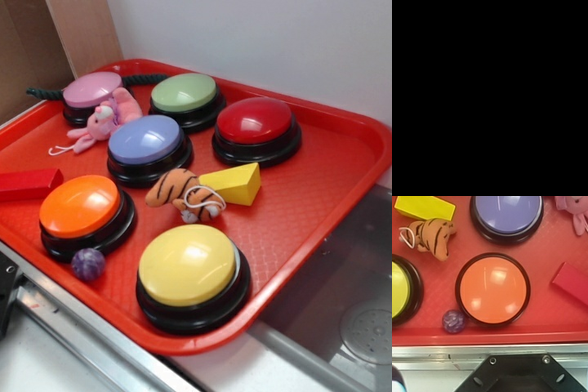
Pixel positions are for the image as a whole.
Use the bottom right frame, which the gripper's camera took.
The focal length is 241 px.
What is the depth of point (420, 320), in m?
0.283
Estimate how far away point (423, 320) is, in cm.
28.3
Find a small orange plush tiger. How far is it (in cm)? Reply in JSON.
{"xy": [433, 236], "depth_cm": 24.7}
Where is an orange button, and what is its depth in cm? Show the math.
Pixel: (494, 288)
Endpoints: (462, 269), (523, 309)
Apparent size = sqrt((523 - 462)^2 + (309 - 269)^2) = 73 px
Actual size: about 7.9 cm
Depth = focal length * actual size / apparent size = 241 * 7.9 / 73 = 26.1 cm
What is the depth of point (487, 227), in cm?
26.5
